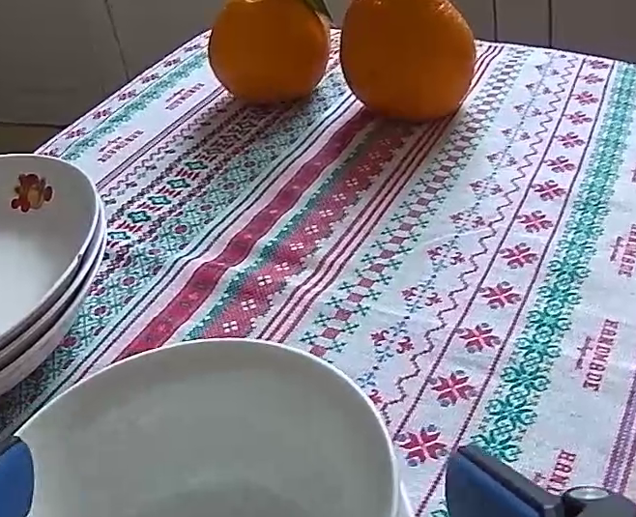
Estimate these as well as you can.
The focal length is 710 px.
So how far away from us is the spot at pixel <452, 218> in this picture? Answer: 34.8 cm.
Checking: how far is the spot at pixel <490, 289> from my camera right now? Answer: 30.6 cm.
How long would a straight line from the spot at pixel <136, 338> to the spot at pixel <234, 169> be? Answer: 13.7 cm.
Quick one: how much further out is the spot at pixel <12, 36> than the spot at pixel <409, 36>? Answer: 107.5 cm.
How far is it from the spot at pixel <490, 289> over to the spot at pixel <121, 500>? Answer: 18.9 cm.
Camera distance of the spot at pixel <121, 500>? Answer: 17.3 cm.
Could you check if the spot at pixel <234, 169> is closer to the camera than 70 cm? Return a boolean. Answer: True
